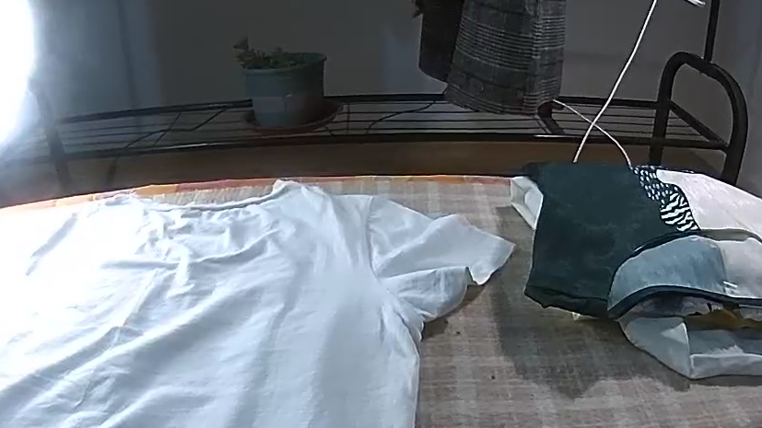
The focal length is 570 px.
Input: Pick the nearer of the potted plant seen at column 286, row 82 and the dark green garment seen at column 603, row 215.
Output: the dark green garment
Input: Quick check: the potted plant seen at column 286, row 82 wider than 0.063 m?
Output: yes
